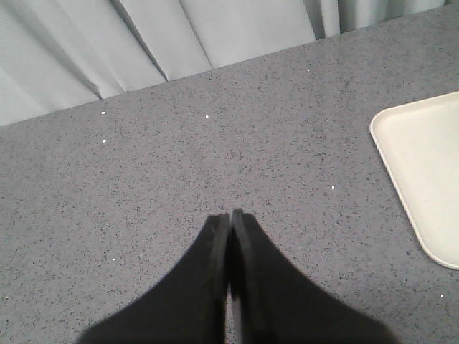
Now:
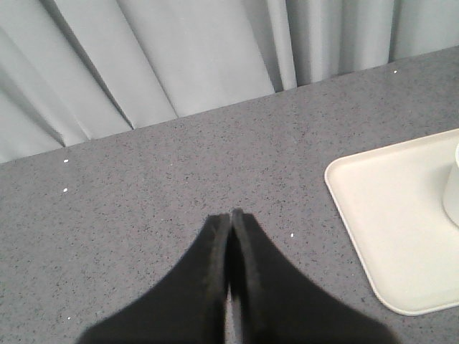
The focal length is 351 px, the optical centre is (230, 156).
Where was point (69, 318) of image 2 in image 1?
[113, 260]
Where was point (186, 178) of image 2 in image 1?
[222, 130]
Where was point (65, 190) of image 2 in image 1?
[104, 141]
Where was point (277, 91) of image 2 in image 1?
[318, 38]
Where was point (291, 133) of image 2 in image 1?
[333, 83]
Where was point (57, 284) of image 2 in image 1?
[101, 229]
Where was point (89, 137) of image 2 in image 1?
[124, 90]
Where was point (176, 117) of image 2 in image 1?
[211, 68]
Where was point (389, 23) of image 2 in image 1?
out of view
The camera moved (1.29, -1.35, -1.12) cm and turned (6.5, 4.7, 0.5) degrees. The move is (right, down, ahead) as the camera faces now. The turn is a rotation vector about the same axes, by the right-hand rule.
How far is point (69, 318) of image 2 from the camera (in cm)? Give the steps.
Match in image 1: (113, 260)
Lens distortion: small
Corrected for the turn = (113, 260) rotated by (-6.5, -4.7, -0.5) degrees = (75, 311)
Disparity in y = 311 − 318 = -7 px, too small to triangulate
Estimated depth ≈ 43.7 cm
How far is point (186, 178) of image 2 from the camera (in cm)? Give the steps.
Match in image 1: (222, 130)
Lens distortion: small
Corrected for the turn = (222, 130) rotated by (-6.5, -4.7, -0.5) degrees = (193, 170)
Disparity in y = 170 − 178 = -8 px, too small to triangulate
Estimated depth ≈ 55.7 cm
